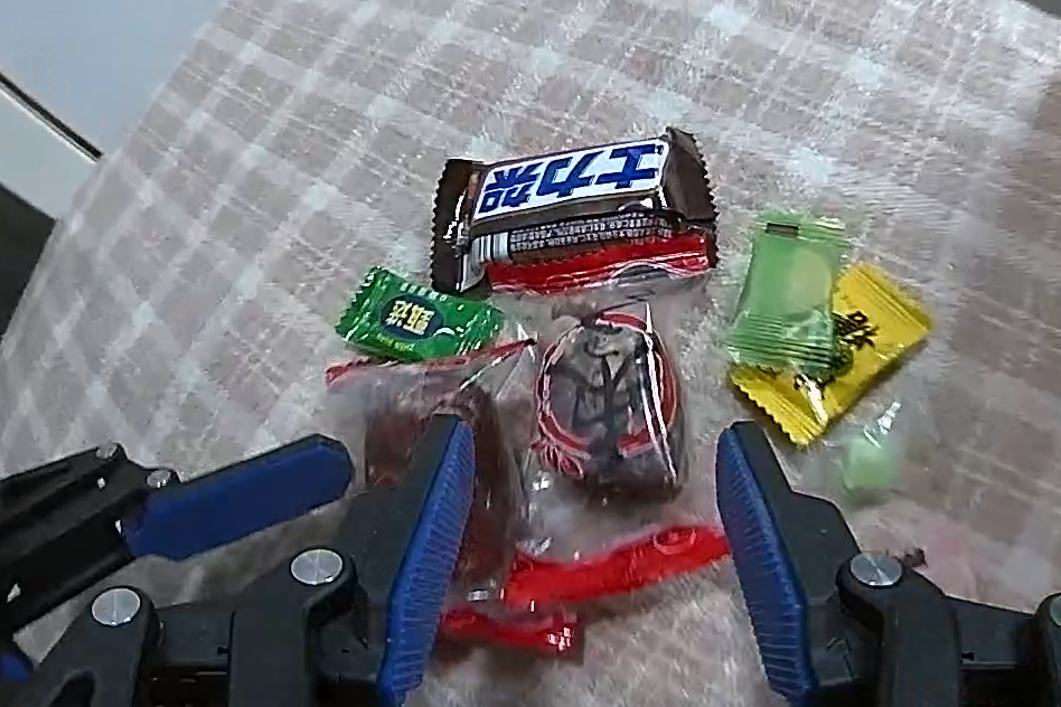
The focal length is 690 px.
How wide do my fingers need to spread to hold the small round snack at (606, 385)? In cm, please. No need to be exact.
3cm
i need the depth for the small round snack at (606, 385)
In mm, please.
143mm
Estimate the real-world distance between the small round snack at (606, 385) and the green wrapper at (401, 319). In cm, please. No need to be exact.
7cm
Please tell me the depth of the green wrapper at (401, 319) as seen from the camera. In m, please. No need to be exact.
0.19m
